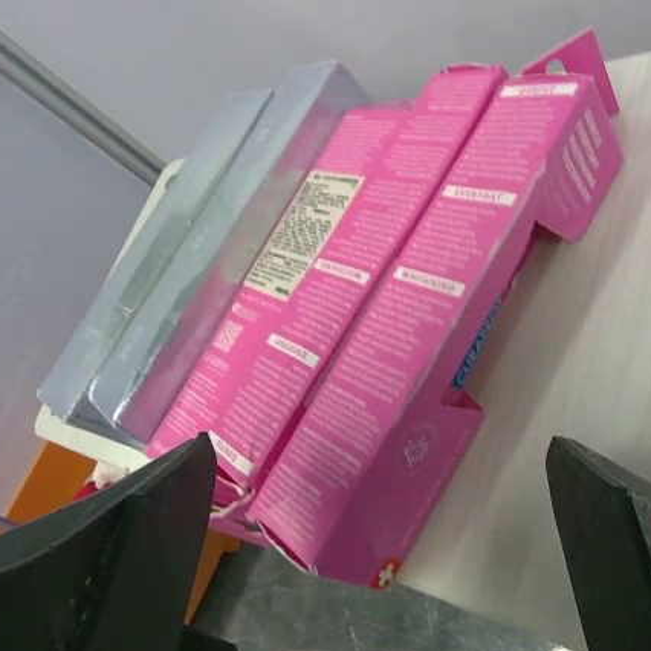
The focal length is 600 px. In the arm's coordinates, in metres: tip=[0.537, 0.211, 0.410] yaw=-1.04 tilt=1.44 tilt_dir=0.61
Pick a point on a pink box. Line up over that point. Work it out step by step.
Pink box: pixel (355, 482)
Going straight down, the gripper lands at: (456, 500)
Gap right in the image ≈ -0.013 m
Gap up in the image ≈ -0.003 m
Image right, in the arm's axes = (cos(yaw), sin(yaw)) = (cos(-1.04), sin(-1.04)) = (0.506, -0.862)
Image up, in the arm's axes = (-sin(yaw), cos(yaw)) = (0.862, 0.506)
Move = gap right · image right + gap up · image up = -0.013 · (0.506, -0.862) + (-0.003) · (0.862, 0.506) = (-0.009, 0.010) m
Target = tip + move = (0.537, 0.211) + (-0.009, 0.010) = (0.528, 0.221) m
Distance to move = √((-0.009)² + 0.010²) = 0.013 m
Lined up to begin with (within 0.02 m)? 0.013 < 0.02, so yes
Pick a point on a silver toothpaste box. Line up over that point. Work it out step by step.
Silver toothpaste box: pixel (144, 373)
Going straight down, the gripper lands at: (456, 500)
Gap right in the image ≈ -0.100 m
Gap up in the image ≈ 0.053 m
Image right, in the arm's axes = (cos(yaw), sin(yaw)) = (cos(-1.04), sin(-1.04)) = (0.506, -0.862)
Image up, in the arm's axes = (-sin(yaw), cos(yaw)) = (0.862, 0.506)
Move = gap right · image right + gap up · image up = -0.100 · (0.506, -0.862) + 0.053 · (0.862, 0.506) = (-0.005, 0.113) m
Target = tip + move = (0.537, 0.211) + (-0.005, 0.113) = (0.532, 0.324) m
Distance to move = √((-0.005)² + 0.113²) = 0.113 m
Lined up to begin with (within 0.02 m)? 0.113 ≥ 0.02, so no
